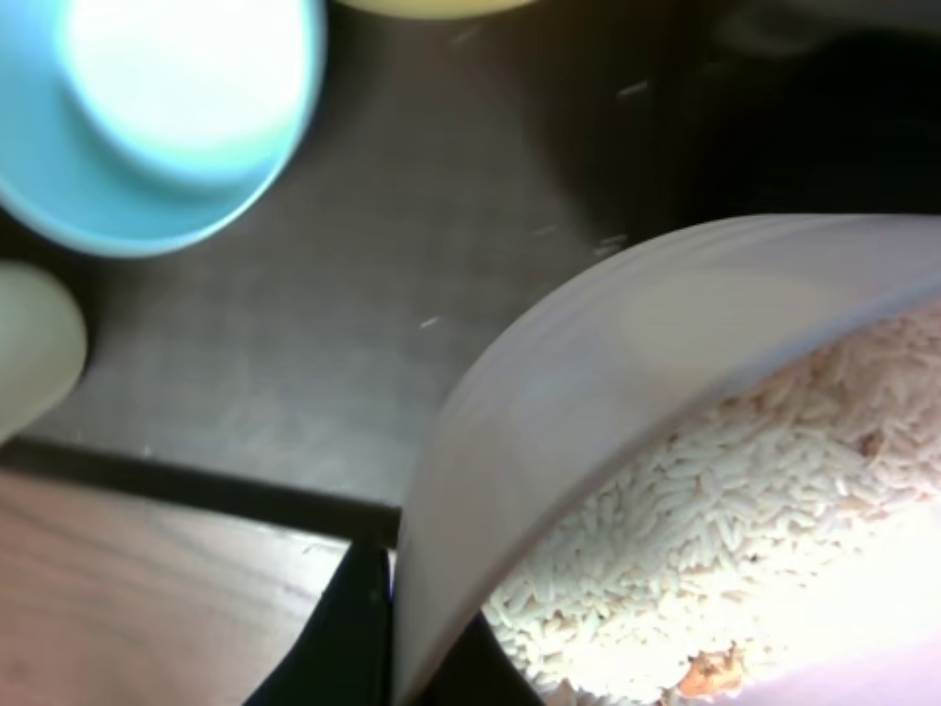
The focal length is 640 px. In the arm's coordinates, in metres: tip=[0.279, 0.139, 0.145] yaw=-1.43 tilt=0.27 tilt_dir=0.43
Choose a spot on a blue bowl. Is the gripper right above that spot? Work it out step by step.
Blue bowl: pixel (57, 175)
Spot straight below the gripper: (425, 374)
Gap right in the picture ≈ -0.126 m
Gap up in the picture ≈ 0.073 m
Picture right, in the arm's axes = (cos(yaw), sin(yaw)) = (cos(-1.43), sin(-1.43)) = (0.140, -0.990)
Picture up, in the arm's axes = (-sin(yaw), cos(yaw)) = (0.990, 0.140)
Move = gap right × picture right + gap up × picture up = -0.126 × (0.140, -0.990) + 0.073 × (0.990, 0.140) = (0.055, 0.135) m
New position = tip + move = (0.279, 0.139) + (0.055, 0.135) = (0.334, 0.274) m
Distance to move = √(0.055² + 0.135²) = 0.146 m
Lined up (within 0.02 m)? 0.146 ≥ 0.02, so no
